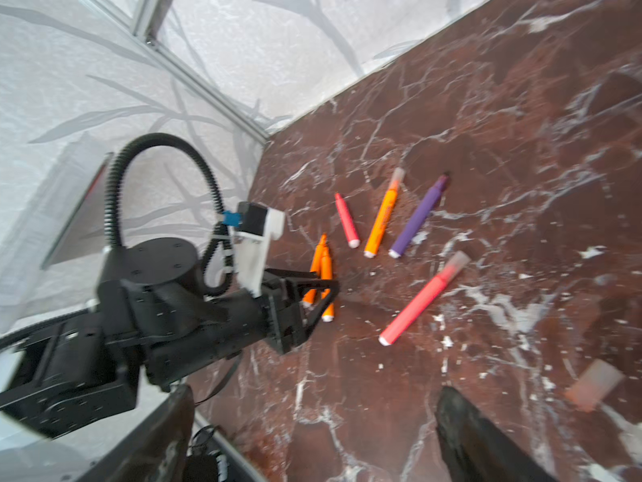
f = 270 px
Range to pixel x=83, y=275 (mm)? The distance between the camera and pixel x=83, y=275 comes out to 571 mm.
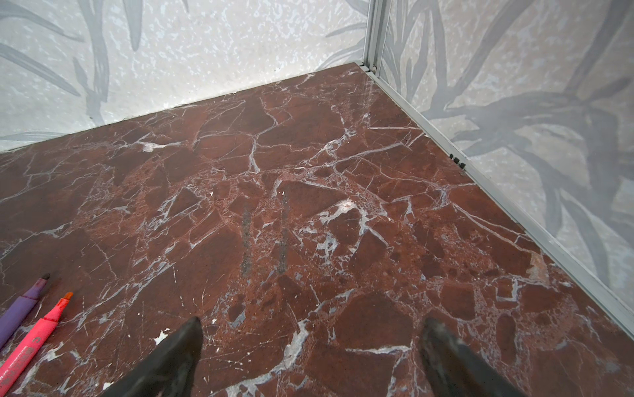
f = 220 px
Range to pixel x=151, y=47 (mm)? The distance between the camera and pixel x=151, y=47 comes out to 402 mm.
